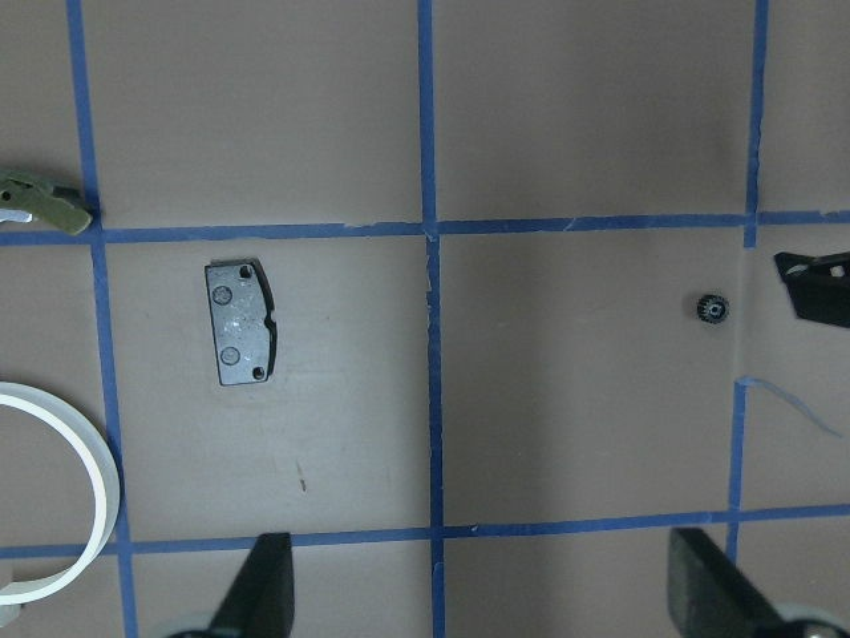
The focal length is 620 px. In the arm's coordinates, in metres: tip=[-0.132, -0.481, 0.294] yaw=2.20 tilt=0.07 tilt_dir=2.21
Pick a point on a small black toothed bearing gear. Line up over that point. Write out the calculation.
Small black toothed bearing gear: at (712, 309)
Going straight down, the gripper lands at: (420, 352)
Gap right in the image ≈ 0.223 m
Gap up in the image ≈ 0.027 m
Image right, in the arm's axes = (cos(yaw), sin(yaw)) = (cos(2.20), sin(2.20)) = (-0.589, 0.808)
Image up, in the arm's axes = (-sin(yaw), cos(yaw)) = (-0.808, -0.589)
Move = gap right × image right + gap up × image up = 0.223 × (-0.589, 0.808) + 0.027 × (-0.808, -0.589) = (-0.153, 0.164) m
Goal = tip + move = (-0.132, -0.481) + (-0.153, 0.164) = (-0.285, -0.317) m
Length of the move = √((-0.153)² + 0.164²) = 0.224 m
Lined up to begin with (within 0.02 m)? 0.224 ≥ 0.02, so no
